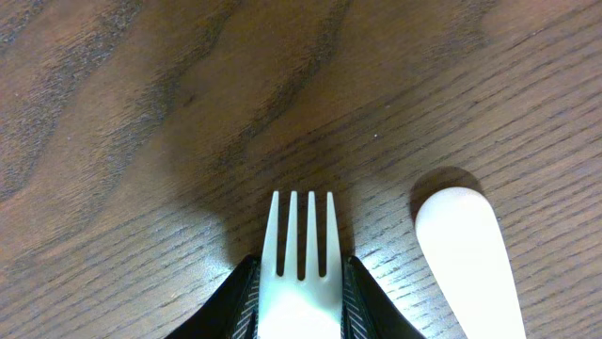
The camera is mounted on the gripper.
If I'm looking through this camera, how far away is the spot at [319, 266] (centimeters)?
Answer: 8.9
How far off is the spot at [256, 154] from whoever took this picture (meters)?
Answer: 0.084
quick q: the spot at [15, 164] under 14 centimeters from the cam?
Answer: Yes
